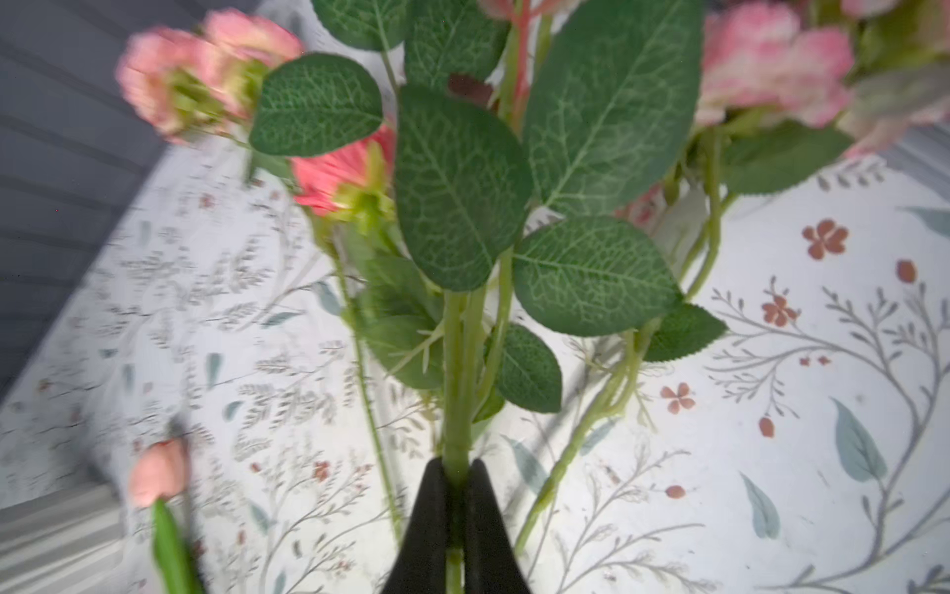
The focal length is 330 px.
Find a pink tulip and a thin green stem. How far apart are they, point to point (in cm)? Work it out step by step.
Pink tulip: pixel (160, 473), depth ≈ 25.8 cm
Thin green stem: pixel (338, 265), depth ≈ 24.6 cm
Offset across the image ≈ 20.8 cm
Depth offset = 25.8 − 24.6 = 1.2 cm
Distance = √(offset across the image² + depth offset²) = √(20.8² + 1.2²) = 20.8 cm
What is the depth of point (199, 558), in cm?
26.8
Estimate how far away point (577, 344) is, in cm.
18.4
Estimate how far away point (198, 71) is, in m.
0.249
